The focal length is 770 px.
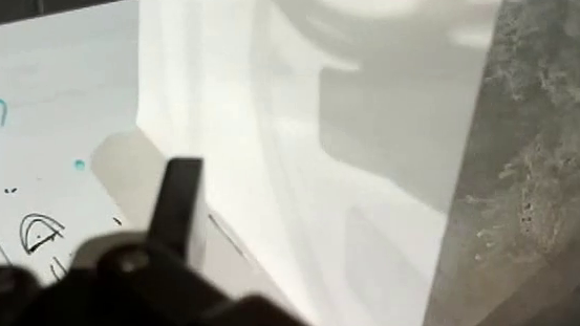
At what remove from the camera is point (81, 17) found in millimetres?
638

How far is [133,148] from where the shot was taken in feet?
0.935

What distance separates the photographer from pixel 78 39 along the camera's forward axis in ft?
2.105

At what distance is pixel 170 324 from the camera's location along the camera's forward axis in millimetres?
99

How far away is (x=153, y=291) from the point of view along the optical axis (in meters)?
0.109

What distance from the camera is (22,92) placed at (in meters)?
0.631

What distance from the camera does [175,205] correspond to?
13.5 cm

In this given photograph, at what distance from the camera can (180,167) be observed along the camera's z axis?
15.0cm
